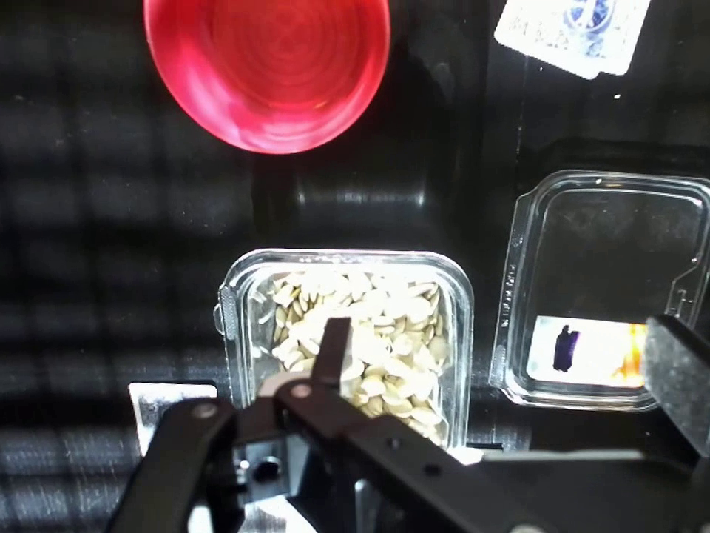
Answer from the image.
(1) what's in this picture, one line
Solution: A wrist-camera view of a gripper over a dark surface with a clear container of pale seeds, a red-pink bowl, another clear plastic piece and some cards.
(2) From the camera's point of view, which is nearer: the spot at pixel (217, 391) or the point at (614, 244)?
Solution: The point at (614, 244)
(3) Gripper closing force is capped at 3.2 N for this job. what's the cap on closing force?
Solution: 3.2 N
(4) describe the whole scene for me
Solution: A dark, shiny surface holds a red-pink round bowl at the top and a clear plastic container of pale seeds below it. To the right is another clear plastic piece with a white label-like patch marked dark purple and orange, and some cards lie in the top right corner. Dark gripper parts cover the bottom of the view.
